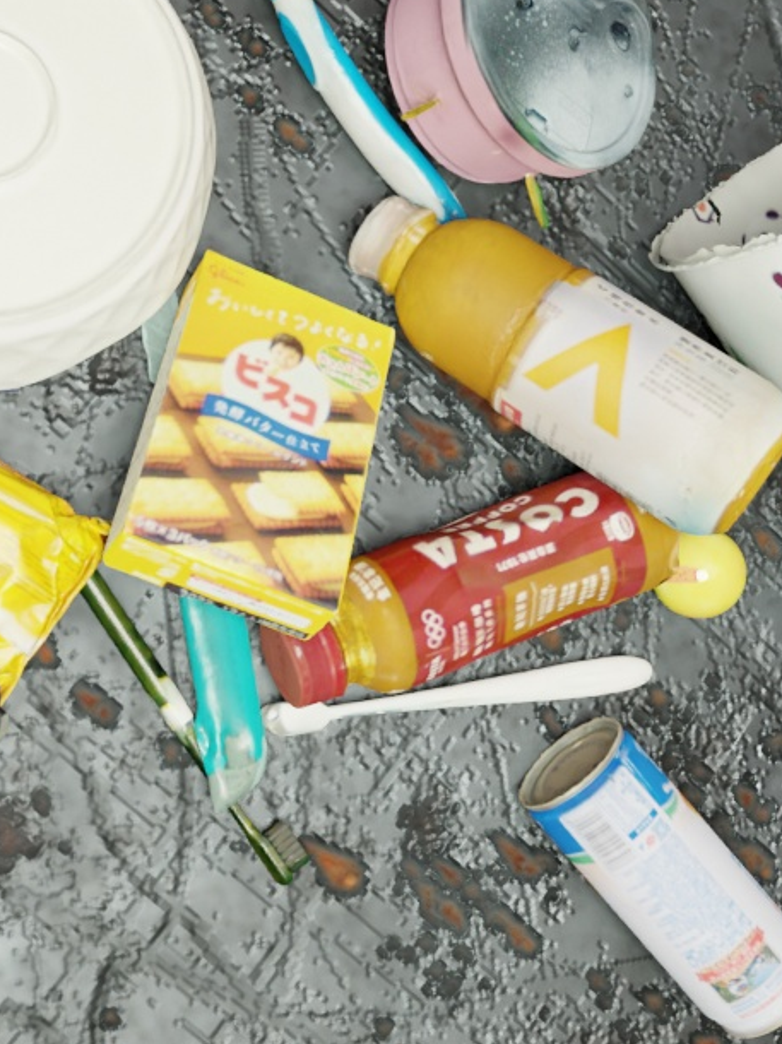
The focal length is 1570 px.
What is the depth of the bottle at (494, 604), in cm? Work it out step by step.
Edges: (276, 686), (664, 524)
True size across the view ≈ 17.2 cm
Size in the image = √((664 - 276)² + (686 - 524)²) = 420 px
Distance from the camera = focal length · true size / size in the image = 1570 · 17.2 / 420 = 64.3 cm
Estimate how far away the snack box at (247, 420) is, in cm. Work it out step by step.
Edges: (305, 290), (213, 603)
True size across the view ≈ 12.8 cm
Size in the image = √((305 - 213)² + (603 - 290)²) = 326 px
Distance from the camera = focal length · true size / size in the image = 1570 · 12.8 / 326 = 61.6 cm
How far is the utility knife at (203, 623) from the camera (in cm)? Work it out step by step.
Edges: (173, 296), (239, 804)
True size across the view ≈ 20.6 cm
Size in the image = √((239 - 173)² + (804 - 296)²) = 512 px
Distance from the camera = focal length · true size / size in the image = 1570 · 20.6 / 512 = 63.2 cm
